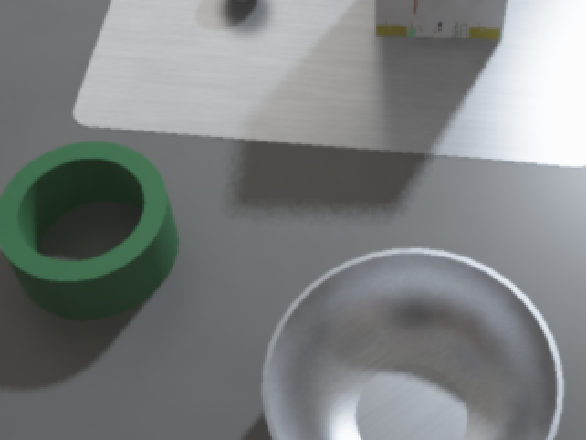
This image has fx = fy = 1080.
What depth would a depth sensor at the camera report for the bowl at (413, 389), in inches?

~25.8 inches

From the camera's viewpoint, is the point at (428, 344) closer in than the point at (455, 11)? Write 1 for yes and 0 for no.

1

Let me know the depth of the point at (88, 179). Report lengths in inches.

~28.7 inches

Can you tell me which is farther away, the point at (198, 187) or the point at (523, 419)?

the point at (198, 187)

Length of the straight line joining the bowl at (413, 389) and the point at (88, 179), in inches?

~9.9 inches

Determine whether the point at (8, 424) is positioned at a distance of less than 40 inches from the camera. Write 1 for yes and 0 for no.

1

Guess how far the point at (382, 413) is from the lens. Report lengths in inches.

~25.5 inches

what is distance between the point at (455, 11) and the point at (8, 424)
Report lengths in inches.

~16.1 inches

